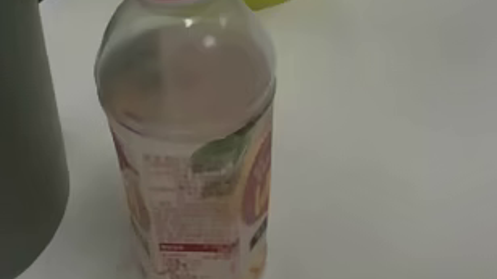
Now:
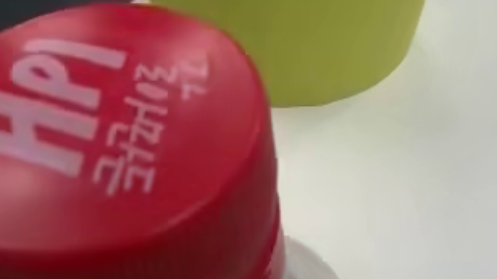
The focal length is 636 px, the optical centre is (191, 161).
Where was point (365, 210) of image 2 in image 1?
[286, 74]
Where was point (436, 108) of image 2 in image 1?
[337, 11]
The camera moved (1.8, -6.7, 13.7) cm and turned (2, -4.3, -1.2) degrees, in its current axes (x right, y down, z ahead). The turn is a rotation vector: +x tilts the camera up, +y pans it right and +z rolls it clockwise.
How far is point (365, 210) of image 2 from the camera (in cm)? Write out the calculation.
Same point in image 1: (286, 74)
Lens distortion: small
With the camera's turn undone = (286, 74) rotated by (-2, 4.3, 1.2) degrees = (337, 98)
Shift in y = 98 - 210 = -112 px
Pixels from centre = 98 - 161 = -63 px
Depth = (focal length · move down - pixels from centre · move ahead) / shift = (636 · (-6.7) - (-63) · 13.7) / (-112) = (-4261.2 - (-863.1)) / (-112) = -3398.1 / (-112) = 30.3 cm
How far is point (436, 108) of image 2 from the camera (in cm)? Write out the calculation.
Same point in image 1: (337, 11)
Lens distortion: small
With the camera's turn undone = (337, 11) rotated by (-2, 4.3, 1.2) degrees = (390, 35)
Shift in y = 35 - 108 = -73 px
Pixels from centre = 35 - 161 = -126 px
Depth = (focal length · move down - pixels from centre · move ahead) / shift = (636 · (-6.7) - (-126) · 13.7) / (-73) = (-4261.2 - (-1726.2)) / (-73) = -2535 / (-73) = 34.7 cm
